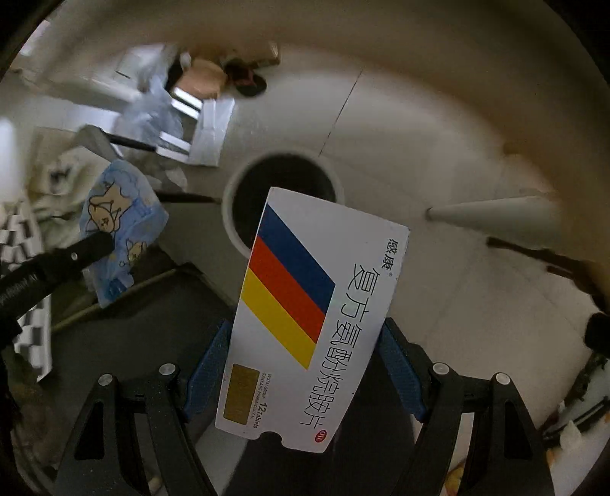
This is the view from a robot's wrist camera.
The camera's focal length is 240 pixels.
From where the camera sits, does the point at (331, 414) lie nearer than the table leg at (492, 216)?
yes
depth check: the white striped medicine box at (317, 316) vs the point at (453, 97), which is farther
point at (453, 97)
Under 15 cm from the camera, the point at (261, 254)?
yes
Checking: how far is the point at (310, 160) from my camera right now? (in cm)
42.7
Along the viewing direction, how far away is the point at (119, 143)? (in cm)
51.0
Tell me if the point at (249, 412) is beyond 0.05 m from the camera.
yes
